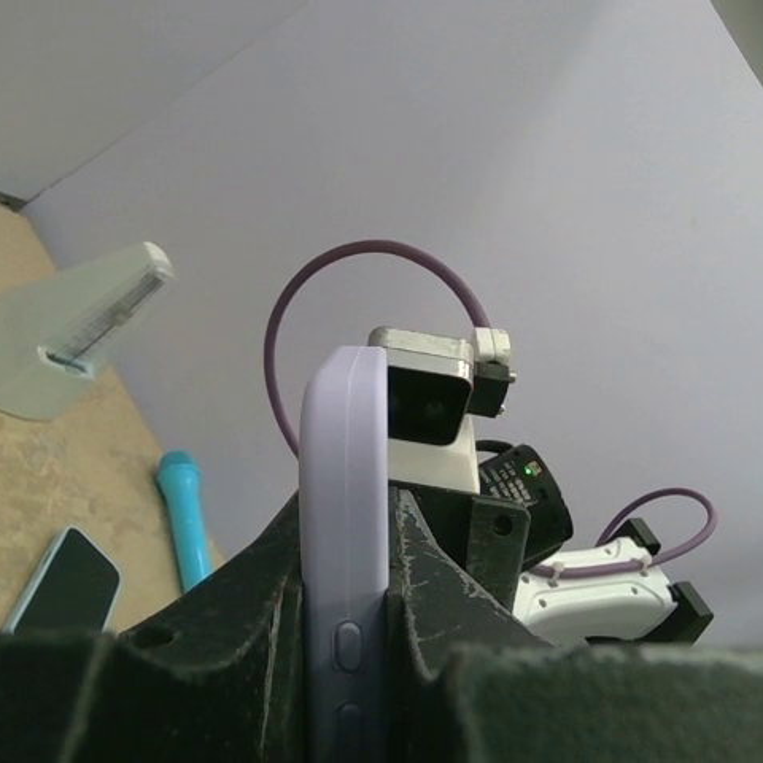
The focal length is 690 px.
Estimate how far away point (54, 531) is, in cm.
60.1
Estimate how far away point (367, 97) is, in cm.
90.1
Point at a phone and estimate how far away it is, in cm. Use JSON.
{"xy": [67, 603], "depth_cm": 54.8}
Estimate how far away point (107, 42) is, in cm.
78.3
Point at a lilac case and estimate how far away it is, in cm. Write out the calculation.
Pixel: (342, 422)
Endpoints: (301, 553), (387, 553)
Size in the image = 387 - 301 = 86 px
Real size: about 1.2 cm
Depth = focal length * real size / size in the image = 690 * 1.2 / 86 = 9.6 cm
